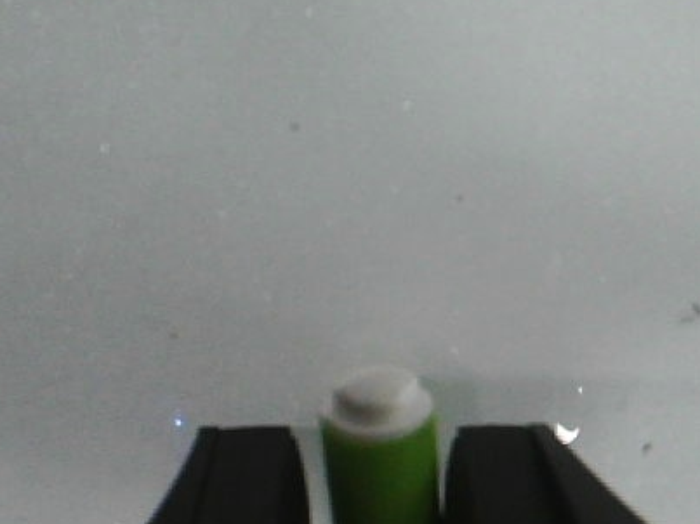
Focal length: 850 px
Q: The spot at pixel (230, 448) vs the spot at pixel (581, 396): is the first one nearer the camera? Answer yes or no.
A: yes
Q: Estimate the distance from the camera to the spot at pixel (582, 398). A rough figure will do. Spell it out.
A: thirteen centimetres
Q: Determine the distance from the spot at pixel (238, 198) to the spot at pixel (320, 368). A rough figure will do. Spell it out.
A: three centimetres
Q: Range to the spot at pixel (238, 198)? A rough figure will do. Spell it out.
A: twelve centimetres
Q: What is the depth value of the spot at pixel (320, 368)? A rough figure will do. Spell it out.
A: twelve centimetres
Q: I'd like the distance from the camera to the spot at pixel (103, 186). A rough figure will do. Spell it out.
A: twelve centimetres
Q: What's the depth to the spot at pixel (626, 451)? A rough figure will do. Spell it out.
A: thirteen centimetres
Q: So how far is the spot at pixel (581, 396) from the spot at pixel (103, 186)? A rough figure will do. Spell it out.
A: seven centimetres
